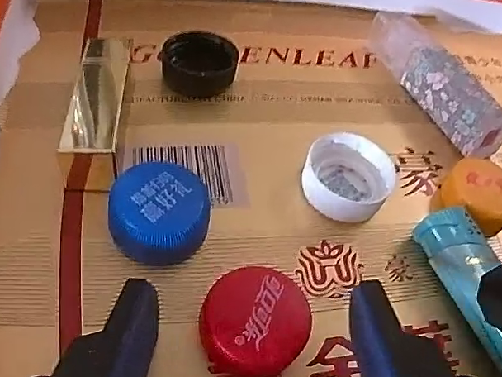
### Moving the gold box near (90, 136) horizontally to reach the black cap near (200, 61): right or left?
Right

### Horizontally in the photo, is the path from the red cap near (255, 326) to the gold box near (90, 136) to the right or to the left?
Left

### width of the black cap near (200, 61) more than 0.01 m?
Yes

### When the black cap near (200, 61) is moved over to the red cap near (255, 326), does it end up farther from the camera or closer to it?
Closer

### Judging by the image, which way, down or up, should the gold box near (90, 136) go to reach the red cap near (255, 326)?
Down

